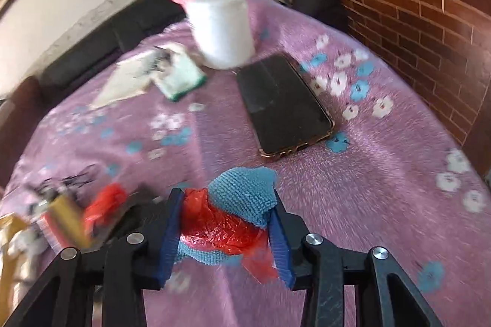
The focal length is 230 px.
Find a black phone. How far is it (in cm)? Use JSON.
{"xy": [288, 119], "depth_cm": 21.9}
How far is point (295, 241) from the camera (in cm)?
7.4
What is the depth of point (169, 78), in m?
0.341
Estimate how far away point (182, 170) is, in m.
0.240
